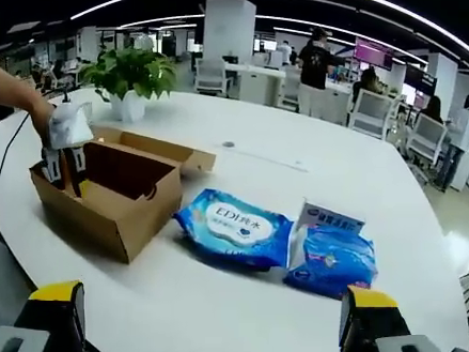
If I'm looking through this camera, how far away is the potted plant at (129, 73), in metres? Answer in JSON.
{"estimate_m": 0.708}

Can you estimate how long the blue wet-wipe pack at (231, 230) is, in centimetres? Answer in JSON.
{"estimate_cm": 17.3}

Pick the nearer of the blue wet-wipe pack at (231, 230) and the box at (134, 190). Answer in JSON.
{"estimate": "blue wet-wipe pack"}

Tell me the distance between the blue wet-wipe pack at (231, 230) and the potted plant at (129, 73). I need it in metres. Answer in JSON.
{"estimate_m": 0.680}

